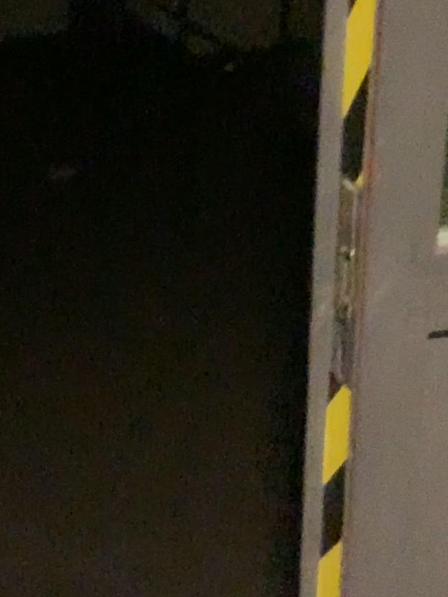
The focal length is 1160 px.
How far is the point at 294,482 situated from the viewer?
3.89 feet

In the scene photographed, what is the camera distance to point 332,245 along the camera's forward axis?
3.41 feet

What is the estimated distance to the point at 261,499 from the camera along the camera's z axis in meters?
2.45

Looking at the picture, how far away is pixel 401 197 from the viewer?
98 centimetres

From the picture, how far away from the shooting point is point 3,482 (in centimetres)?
243

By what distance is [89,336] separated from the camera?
9.64 ft

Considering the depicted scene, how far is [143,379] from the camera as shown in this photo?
2771 mm

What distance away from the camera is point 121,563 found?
7.34 feet

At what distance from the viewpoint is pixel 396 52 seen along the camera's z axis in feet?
3.03
